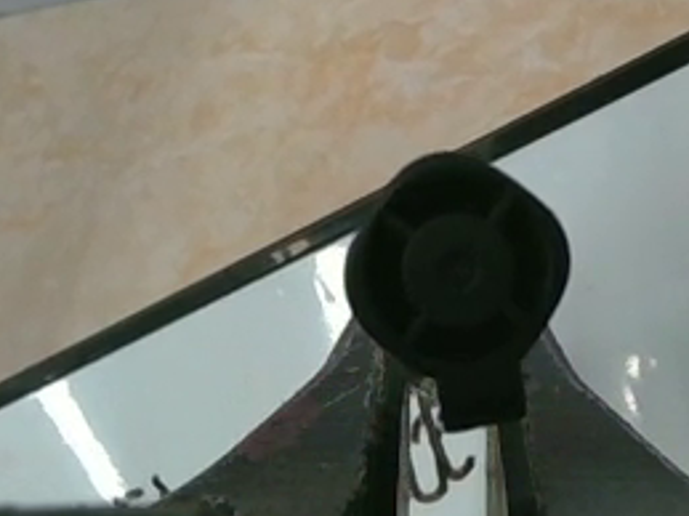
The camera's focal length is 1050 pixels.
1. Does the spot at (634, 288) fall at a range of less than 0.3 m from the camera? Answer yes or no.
yes
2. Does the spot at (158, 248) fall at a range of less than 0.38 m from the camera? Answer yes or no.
no
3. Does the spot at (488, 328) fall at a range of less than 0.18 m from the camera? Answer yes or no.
yes
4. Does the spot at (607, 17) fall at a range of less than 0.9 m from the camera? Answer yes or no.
yes
